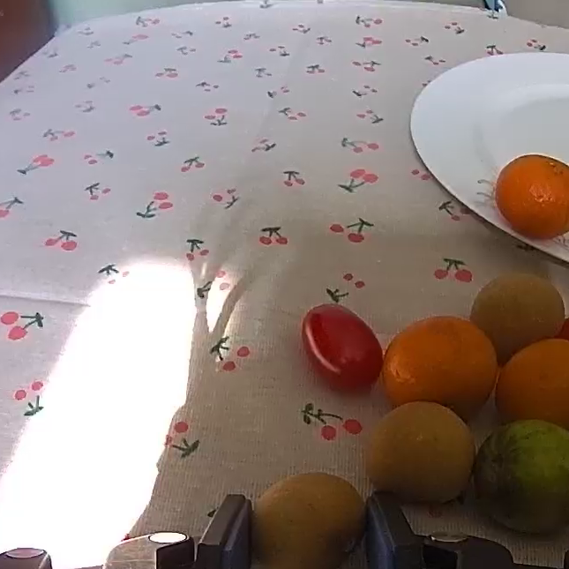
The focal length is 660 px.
The range from the camera to the orange @ (437, 359) is 7 in.
Lengthwise, the red tomato @ (340, 343) comes in at around 1 in.
